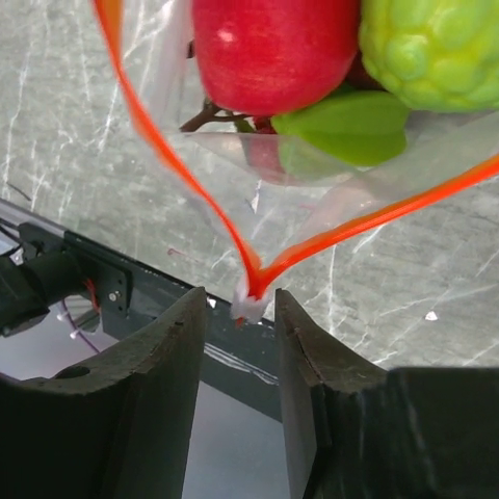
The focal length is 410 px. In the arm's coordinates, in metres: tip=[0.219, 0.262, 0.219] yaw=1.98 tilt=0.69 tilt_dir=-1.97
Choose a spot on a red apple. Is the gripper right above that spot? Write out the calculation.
Red apple: pixel (271, 56)
Going straight down, the gripper lands at: (382, 180)
Error right in the image ≈ -0.007 m
Error up in the image ≈ 0.082 m
Image right, in the arm's axes = (cos(yaw), sin(yaw)) = (cos(1.98), sin(1.98)) = (-0.398, 0.917)
Image up, in the arm's axes = (-sin(yaw), cos(yaw)) = (-0.917, -0.398)
Move = error right × image right + error up × image up = -0.007 × (-0.398, 0.917) + 0.082 × (-0.917, -0.398) = (-0.072, -0.039) m
New position = tip + move = (0.219, 0.262) + (-0.072, -0.039) = (0.147, 0.223) m
Distance to move = √((-0.072)² + (-0.039)²) = 0.082 m
Lined up (within 0.02 m)? 0.082 ≥ 0.02, so no
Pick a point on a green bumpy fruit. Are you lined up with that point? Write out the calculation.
Green bumpy fruit: pixel (451, 56)
Going straight down, the gripper lands at: (382, 180)
Error right in the image ≈ 0.052 m
Error up in the image ≈ 0.081 m
Image right, in the arm's axes = (cos(yaw), sin(yaw)) = (cos(1.98), sin(1.98)) = (-0.398, 0.917)
Image up, in the arm's axes = (-sin(yaw), cos(yaw)) = (-0.917, -0.398)
Move = error right × image right + error up × image up = 0.052 × (-0.398, 0.917) + 0.081 × (-0.917, -0.398) = (-0.095, 0.015) m
New position = tip + move = (0.219, 0.262) + (-0.095, 0.015) = (0.124, 0.277) m
Distance to move = √((-0.095)² + 0.015²) = 0.096 m
Lined up (within 0.02 m)? 0.096 ≥ 0.02, so no
